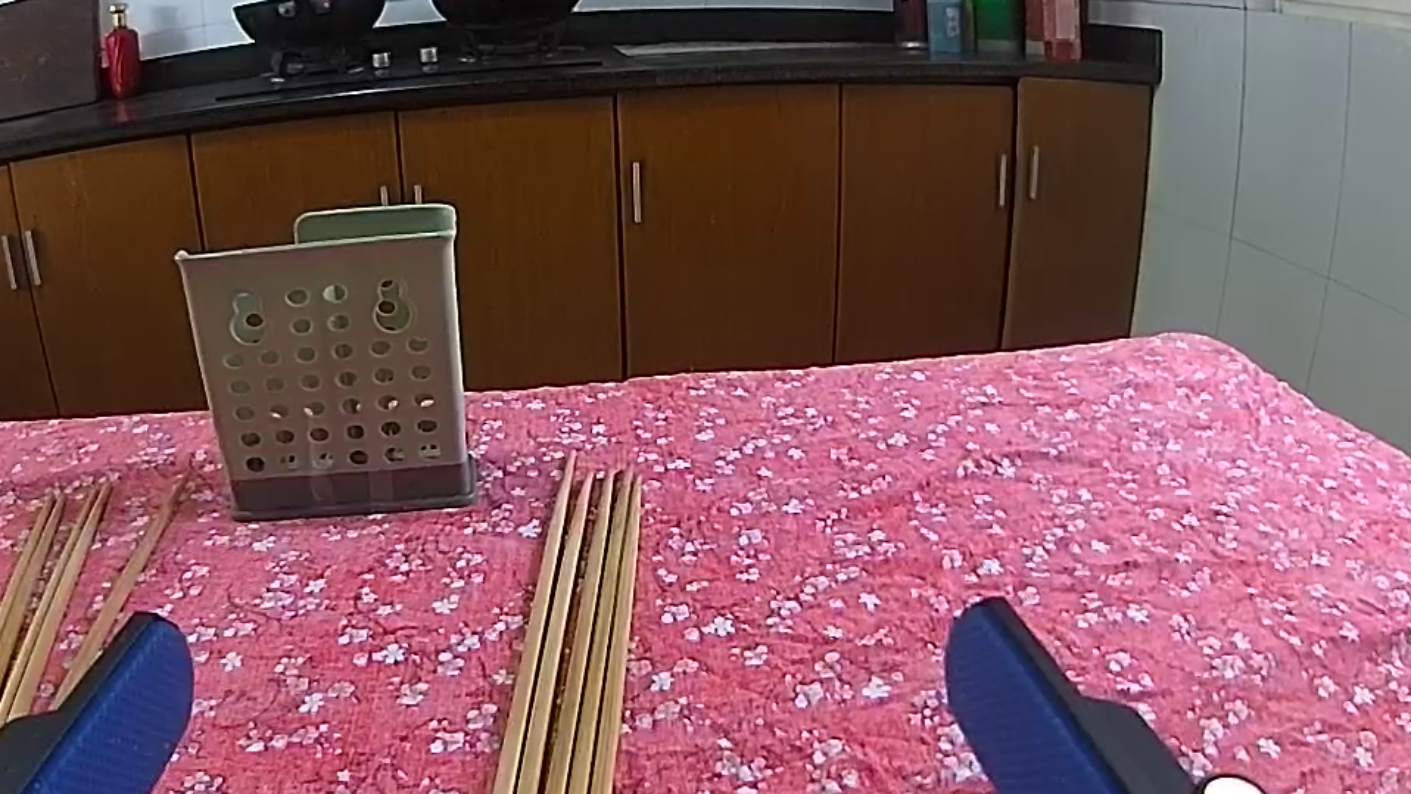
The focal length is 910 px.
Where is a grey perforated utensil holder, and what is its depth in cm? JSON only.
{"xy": [332, 336], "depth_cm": 42.6}
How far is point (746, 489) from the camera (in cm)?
47.2
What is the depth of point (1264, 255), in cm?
136.3
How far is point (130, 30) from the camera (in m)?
1.892
